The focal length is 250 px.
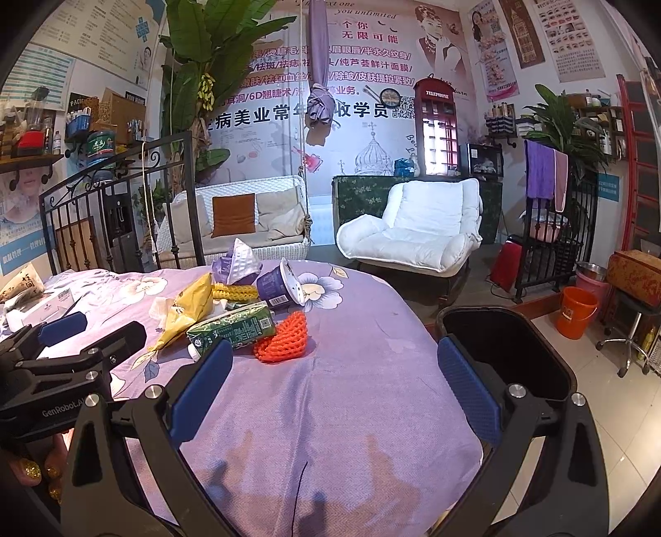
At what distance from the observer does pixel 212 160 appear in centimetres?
231.4

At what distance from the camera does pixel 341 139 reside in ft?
8.220

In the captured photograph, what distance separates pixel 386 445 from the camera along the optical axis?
0.583ft

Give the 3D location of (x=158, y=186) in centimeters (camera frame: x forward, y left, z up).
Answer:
(209.2, 185.3, 84.8)

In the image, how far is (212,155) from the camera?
7.590ft

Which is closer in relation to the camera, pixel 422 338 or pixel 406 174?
pixel 422 338

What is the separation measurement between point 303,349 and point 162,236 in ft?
5.905

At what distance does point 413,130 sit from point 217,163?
2.212 meters

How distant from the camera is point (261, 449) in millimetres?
174

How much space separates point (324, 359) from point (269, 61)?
3.106 meters

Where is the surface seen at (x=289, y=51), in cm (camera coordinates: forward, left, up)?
(207.4, 52.0, 245.1)

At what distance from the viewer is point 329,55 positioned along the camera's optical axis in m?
2.137

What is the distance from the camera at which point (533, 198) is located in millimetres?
1070

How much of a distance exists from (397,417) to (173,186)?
2596 mm

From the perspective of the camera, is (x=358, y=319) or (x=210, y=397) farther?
(x=358, y=319)

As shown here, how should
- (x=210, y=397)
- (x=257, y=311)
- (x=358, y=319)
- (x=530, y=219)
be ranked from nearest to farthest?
(x=210, y=397) < (x=257, y=311) < (x=358, y=319) < (x=530, y=219)

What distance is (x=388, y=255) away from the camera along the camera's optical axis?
1337 millimetres

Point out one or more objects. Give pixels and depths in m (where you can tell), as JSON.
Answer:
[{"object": "black trash bin", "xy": [508, 351], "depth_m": 0.425}, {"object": "orange bucket", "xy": [576, 311]}, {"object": "carton", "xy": [233, 328], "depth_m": 0.314}]
